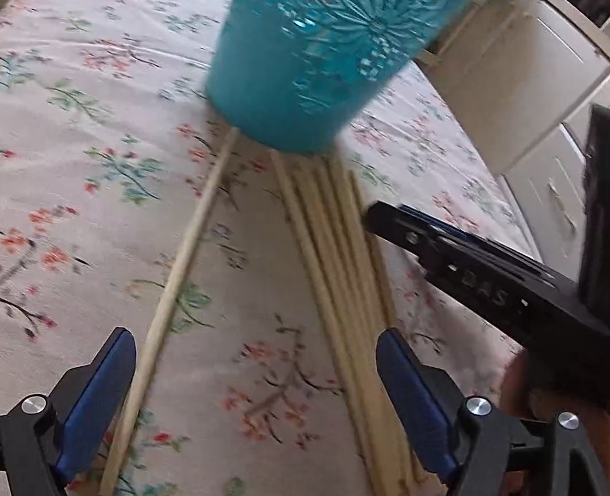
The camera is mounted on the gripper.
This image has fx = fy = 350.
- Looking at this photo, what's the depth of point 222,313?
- 13.7 cm
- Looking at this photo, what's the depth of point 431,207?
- 26.3 cm
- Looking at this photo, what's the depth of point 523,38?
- 71.4 cm
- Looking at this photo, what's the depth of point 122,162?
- 14.9 cm
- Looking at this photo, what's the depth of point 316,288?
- 16.8 cm
